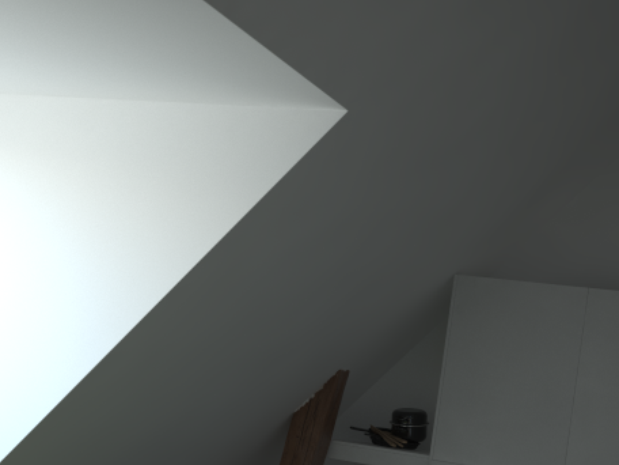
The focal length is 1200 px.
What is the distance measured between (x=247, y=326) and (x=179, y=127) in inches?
34.4

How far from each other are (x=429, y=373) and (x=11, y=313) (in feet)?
8.41

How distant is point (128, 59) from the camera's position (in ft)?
10.8

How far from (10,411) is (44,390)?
140 mm

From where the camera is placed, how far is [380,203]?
421cm

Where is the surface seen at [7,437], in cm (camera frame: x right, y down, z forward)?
(-96, 65, 378)

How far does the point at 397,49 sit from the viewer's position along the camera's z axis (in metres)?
3.44

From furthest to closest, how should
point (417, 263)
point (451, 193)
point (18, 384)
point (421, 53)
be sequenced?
1. point (417, 263)
2. point (451, 193)
3. point (18, 384)
4. point (421, 53)

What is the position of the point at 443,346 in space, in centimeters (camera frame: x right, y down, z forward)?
(65, 55, 584)

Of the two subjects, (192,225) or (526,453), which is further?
(526,453)

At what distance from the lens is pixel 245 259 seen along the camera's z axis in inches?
151

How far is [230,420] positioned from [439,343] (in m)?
1.36

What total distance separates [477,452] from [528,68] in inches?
72.9

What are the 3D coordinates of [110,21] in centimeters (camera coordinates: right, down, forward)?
(-48, -50, 294)

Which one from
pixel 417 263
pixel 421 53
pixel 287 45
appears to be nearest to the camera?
pixel 287 45

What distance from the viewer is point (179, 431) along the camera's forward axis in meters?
4.64

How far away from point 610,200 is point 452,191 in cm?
138

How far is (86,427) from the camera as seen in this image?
4.01 metres

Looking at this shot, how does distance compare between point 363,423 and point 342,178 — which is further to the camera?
point 363,423

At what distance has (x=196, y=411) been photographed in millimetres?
4581

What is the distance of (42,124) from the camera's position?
3913 mm

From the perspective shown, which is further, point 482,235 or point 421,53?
point 482,235

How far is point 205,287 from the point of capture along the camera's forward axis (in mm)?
3793
